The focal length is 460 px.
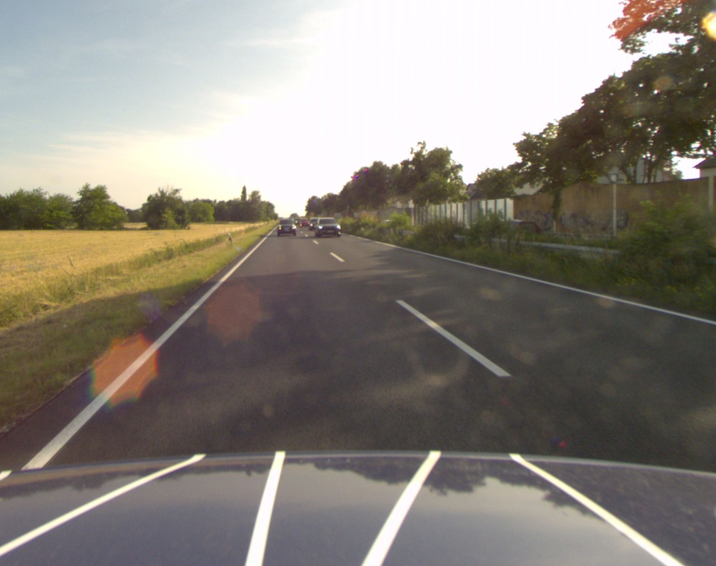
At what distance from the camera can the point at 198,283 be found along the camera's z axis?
1122cm

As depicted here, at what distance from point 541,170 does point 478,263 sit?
2916 centimetres

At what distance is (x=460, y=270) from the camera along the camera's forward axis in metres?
14.2

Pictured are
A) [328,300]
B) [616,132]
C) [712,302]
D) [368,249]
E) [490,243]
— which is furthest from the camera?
[616,132]

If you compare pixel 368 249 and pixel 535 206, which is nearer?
pixel 368 249

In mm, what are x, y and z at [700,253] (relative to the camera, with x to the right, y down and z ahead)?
(5650, -586, 8892)

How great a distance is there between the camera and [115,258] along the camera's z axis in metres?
20.5

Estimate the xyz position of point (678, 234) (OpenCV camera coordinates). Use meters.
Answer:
(5.62, -0.96, 9.37)

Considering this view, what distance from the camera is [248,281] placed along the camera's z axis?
12.2 metres

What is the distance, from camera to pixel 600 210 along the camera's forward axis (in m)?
30.9

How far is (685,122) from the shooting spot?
91.7ft

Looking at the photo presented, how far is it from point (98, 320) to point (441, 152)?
255 feet

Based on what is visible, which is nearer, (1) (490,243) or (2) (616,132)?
(1) (490,243)

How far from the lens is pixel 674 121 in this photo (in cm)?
2732

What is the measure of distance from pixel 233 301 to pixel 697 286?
822 centimetres

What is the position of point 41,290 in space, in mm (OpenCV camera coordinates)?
(-9006, 269, 11774)

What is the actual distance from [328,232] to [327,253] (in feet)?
58.1

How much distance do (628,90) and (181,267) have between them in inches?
1143

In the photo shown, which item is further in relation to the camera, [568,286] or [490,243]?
[490,243]

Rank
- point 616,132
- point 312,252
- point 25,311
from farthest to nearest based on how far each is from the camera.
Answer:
point 616,132 → point 312,252 → point 25,311

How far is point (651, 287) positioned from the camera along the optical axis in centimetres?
989

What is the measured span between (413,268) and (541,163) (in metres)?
30.3

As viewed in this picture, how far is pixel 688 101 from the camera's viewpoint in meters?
27.2
